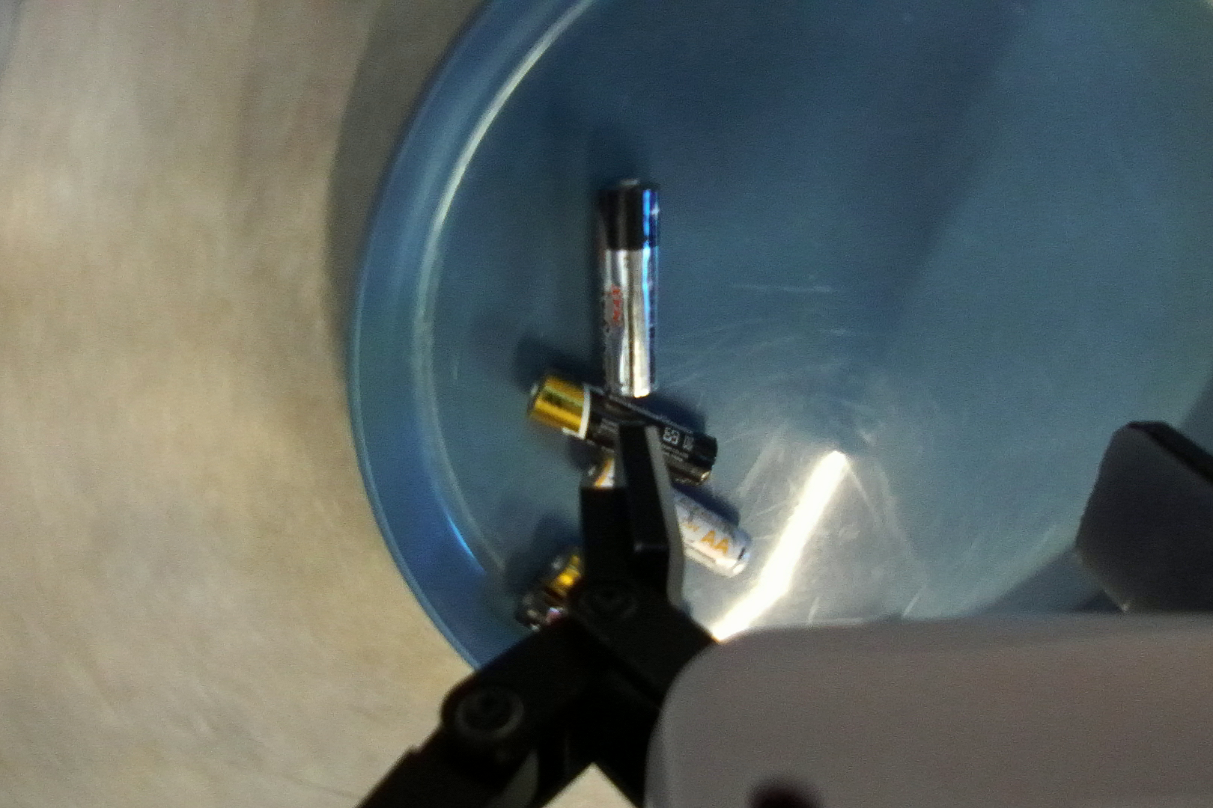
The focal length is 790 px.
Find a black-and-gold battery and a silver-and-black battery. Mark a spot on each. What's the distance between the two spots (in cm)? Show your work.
Black-and-gold battery: pixel (566, 407), depth ≈ 19.2 cm
Silver-and-black battery: pixel (631, 292), depth ≈ 18.7 cm
Offset across the image ≈ 3.1 cm
Depth offset = 19.2 − 18.7 = 0.5 cm
Straight-line distance = √(offset across the image² + depth offset²) = √(3.1² + 0.5²) = 3.1 cm
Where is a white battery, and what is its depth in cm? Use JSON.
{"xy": [716, 537], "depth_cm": 21.2}
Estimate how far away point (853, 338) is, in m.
0.200
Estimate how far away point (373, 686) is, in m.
0.245
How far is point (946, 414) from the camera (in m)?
0.209
